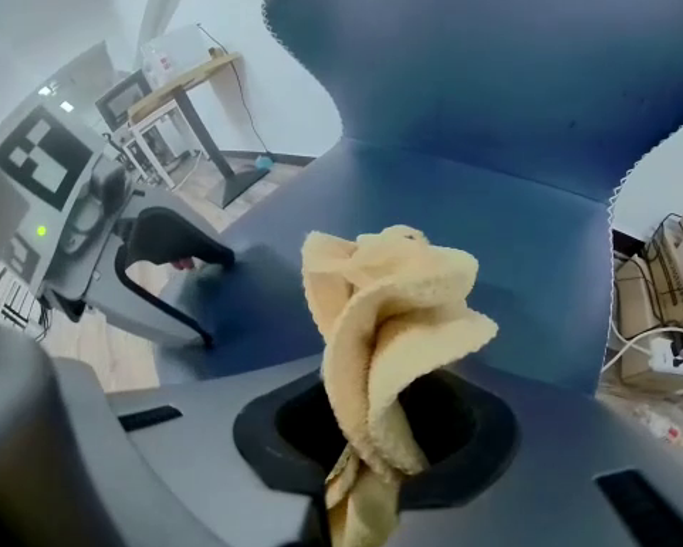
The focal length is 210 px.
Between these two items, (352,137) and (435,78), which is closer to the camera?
(435,78)

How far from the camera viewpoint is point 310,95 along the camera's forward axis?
73.1 centimetres

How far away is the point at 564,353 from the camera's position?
0.286 ft

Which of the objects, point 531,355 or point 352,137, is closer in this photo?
point 531,355

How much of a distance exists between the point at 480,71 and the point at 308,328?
0.260m

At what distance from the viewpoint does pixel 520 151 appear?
0.461 ft

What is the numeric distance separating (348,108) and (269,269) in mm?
243

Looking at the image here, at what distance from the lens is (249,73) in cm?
80.5

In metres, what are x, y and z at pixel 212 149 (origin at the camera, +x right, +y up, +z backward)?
(-0.804, 0.701, -1.093)

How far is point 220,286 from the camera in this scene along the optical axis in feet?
0.674

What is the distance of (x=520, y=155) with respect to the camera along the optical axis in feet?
0.470

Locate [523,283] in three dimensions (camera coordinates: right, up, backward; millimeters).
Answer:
(125, -11, -118)

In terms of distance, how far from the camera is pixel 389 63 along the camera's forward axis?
0.161 meters

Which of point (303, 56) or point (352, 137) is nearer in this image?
point (303, 56)

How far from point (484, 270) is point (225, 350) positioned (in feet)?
0.679

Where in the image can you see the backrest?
(520,33)

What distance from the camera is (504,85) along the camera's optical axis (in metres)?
0.108

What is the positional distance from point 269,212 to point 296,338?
0.166m
